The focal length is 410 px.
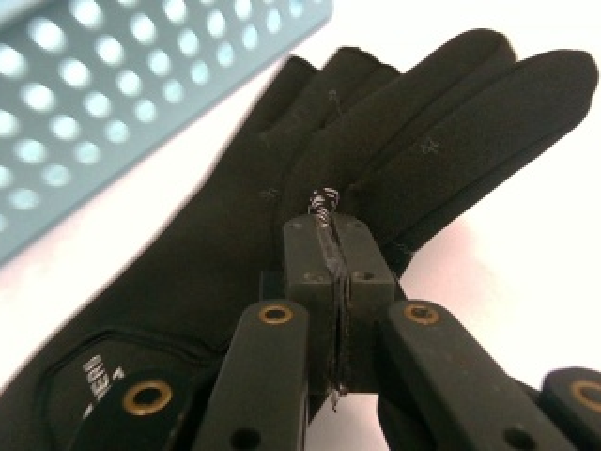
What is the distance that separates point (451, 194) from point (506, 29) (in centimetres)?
14.0

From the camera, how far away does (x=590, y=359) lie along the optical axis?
5.02 inches

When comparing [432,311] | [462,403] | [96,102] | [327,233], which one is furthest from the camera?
[96,102]

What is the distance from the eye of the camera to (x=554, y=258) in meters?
0.144

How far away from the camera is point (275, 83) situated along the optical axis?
7.37 inches

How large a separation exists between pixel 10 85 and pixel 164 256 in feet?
0.246

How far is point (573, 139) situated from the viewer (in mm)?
166

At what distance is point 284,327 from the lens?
6.7 centimetres

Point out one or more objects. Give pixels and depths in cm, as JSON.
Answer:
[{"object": "glove", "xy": [340, 177], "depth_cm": 13.1}]

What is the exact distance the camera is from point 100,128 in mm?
162

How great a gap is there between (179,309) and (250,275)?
0.026m

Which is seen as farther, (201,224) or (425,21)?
(425,21)

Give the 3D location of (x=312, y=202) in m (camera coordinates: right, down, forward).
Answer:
(0.004, -0.007, 0.127)

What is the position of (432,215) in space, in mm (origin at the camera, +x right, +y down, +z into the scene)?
(36, -3, 113)

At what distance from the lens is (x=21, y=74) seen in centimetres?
12.9

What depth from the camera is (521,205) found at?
15.5 centimetres

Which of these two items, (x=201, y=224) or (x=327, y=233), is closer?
(x=327, y=233)
